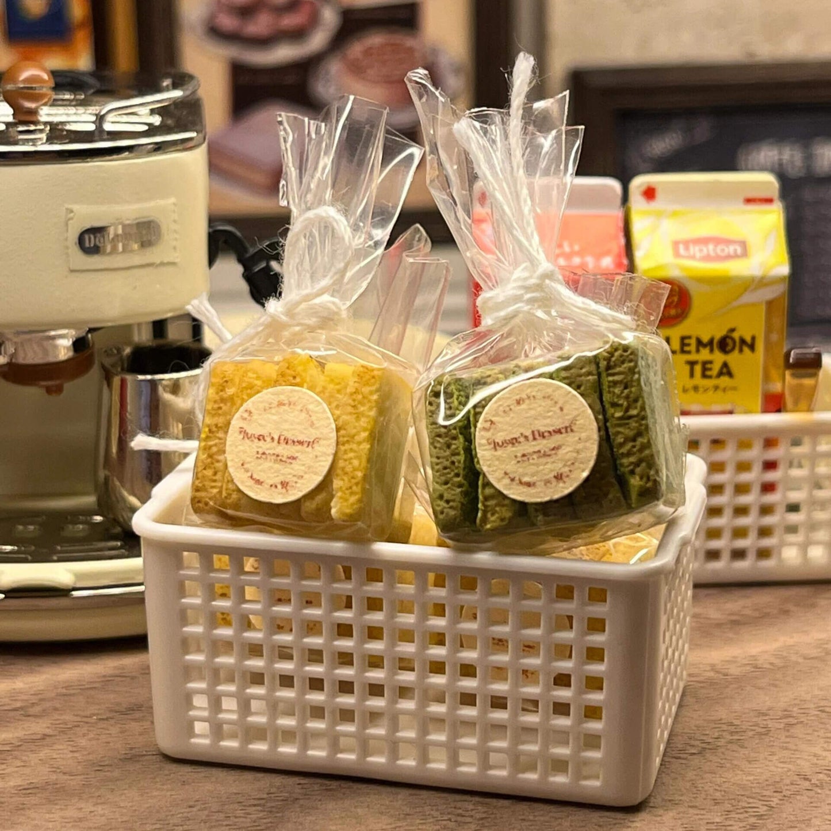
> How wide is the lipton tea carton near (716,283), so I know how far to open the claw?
1.5 centimetres
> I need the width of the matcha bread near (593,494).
1.7 centimetres
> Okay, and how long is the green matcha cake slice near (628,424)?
1.3 centimetres
